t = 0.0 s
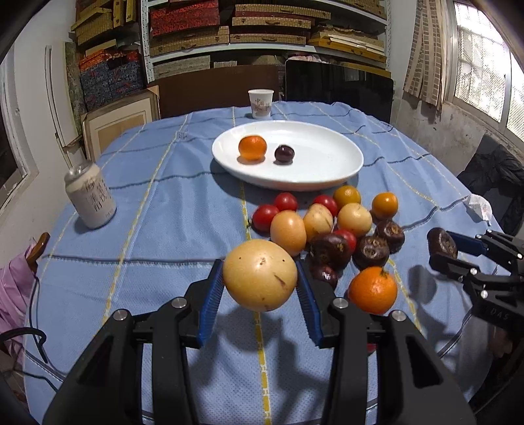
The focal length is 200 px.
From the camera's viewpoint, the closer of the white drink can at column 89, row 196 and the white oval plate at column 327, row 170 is the white drink can.
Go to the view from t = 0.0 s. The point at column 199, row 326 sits 3 inches from the camera.
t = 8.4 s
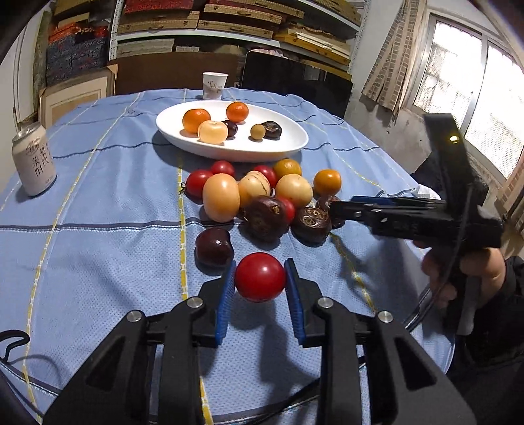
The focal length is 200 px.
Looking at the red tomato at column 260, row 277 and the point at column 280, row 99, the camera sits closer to the red tomato at column 260, row 277.
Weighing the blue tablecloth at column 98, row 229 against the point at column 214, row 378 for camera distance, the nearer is the point at column 214, row 378.
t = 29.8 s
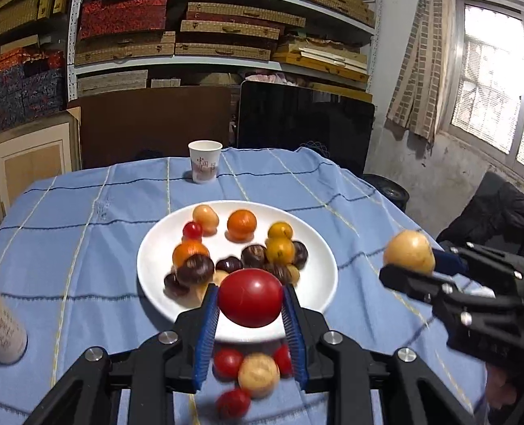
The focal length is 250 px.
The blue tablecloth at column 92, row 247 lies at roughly 12 inches from the camera.
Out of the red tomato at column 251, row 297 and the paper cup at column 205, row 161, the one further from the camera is the paper cup.
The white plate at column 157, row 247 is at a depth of 12 inches.
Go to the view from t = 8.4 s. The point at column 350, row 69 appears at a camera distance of 55 inches.
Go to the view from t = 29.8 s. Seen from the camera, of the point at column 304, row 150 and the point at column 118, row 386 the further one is the point at column 304, row 150.
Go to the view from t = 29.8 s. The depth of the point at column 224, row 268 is 11 inches.
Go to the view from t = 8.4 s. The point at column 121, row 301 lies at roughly 4 inches from the camera.
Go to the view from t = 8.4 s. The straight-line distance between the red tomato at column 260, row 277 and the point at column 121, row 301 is 4 inches.
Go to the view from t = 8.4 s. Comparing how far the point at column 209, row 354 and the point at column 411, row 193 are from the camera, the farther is the point at column 411, row 193.
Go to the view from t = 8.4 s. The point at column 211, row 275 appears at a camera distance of 6 inches.
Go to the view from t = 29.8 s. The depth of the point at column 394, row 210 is 21 inches.
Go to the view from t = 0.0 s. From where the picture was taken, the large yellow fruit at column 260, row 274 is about 4 inches away.
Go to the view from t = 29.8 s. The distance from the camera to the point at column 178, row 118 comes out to 47 inches.
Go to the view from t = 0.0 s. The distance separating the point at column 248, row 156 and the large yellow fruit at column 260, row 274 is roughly 10 inches.
